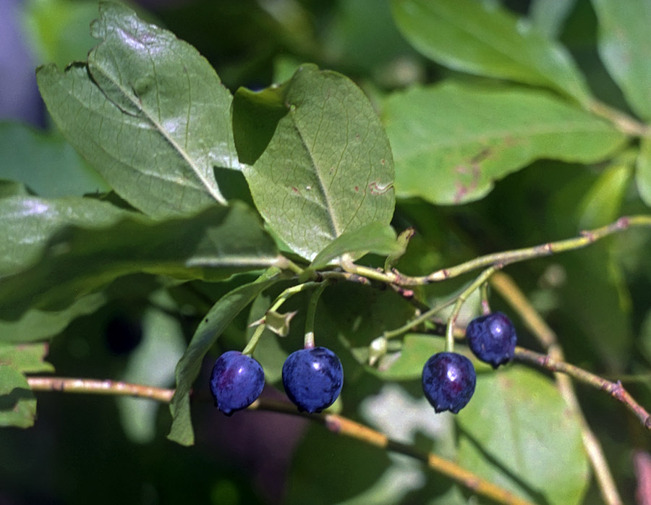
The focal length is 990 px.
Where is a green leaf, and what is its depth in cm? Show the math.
Location: (482, 138)
Edge pixels: (391, 145), (621, 134)
Size in the image = √((621 − 391)² + (145 − 134)²) = 230 px
Real size ≈ 4.0 cm
Depth = focal length × real size ÷ size in the image = 990 × 4.0 ÷ 230 = 17.2 cm
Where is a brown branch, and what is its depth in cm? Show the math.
Location: (98, 387)
Edge pixels: (27, 381), (173, 393)
Size in the image = √((173 − 27)² + (393 − 381)²) = 146 px
Real size ≈ 2.2 cm
Depth = focal length × real size ÷ size in the image = 990 × 2.2 ÷ 146 = 14.9 cm
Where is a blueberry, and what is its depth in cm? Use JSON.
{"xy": [312, 378], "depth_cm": 12.4}
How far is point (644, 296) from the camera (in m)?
0.22
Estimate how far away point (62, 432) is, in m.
0.20
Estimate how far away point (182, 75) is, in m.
0.13
